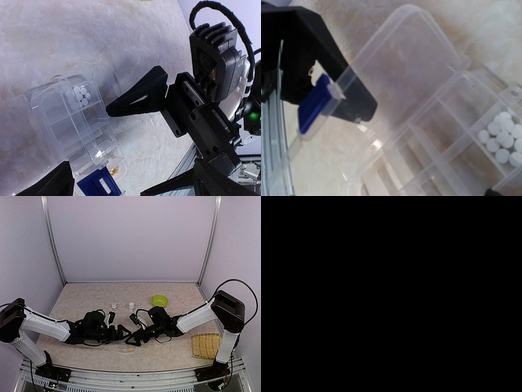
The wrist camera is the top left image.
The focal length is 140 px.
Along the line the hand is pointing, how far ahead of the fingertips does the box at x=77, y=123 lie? 0.061 meters
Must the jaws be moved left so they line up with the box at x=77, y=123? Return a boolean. true
